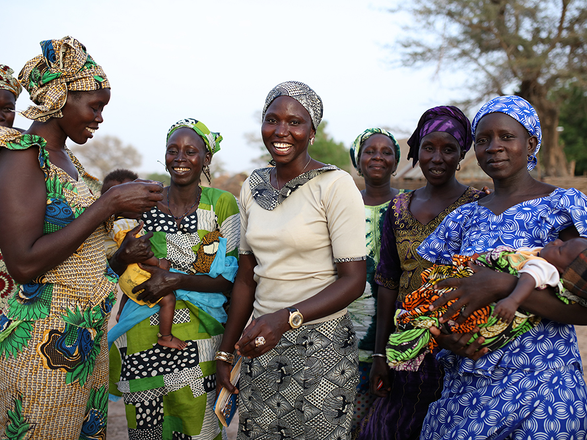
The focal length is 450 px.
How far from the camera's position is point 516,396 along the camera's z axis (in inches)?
72.0

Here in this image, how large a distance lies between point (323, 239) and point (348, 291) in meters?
0.27

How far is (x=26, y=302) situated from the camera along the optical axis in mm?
2038

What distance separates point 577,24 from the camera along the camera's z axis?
17.1 m

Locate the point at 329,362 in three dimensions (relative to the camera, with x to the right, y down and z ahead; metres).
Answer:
(0.17, 0.67, 2.12)

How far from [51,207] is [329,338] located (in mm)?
1388

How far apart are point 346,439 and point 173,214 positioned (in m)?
1.62

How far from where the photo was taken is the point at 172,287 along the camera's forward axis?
2.65 meters

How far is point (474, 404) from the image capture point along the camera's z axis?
194 cm

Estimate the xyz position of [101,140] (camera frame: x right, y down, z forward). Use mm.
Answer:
(-16840, -6945, 39813)

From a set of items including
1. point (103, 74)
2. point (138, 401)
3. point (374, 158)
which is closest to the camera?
point (103, 74)

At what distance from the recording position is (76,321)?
2.07m

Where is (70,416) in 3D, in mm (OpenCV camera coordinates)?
(-1021, 900, 2078)

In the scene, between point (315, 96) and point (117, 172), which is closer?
point (315, 96)

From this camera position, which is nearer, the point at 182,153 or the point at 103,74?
the point at 103,74

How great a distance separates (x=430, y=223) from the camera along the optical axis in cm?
262

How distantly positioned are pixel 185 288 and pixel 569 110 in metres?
26.6

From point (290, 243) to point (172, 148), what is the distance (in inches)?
46.0

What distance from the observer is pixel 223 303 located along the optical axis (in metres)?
2.84

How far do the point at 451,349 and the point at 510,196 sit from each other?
2.46 ft

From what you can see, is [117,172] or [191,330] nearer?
[191,330]

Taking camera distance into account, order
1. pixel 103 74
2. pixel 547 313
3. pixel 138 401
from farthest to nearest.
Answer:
pixel 138 401, pixel 103 74, pixel 547 313

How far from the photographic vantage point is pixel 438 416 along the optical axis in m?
2.11
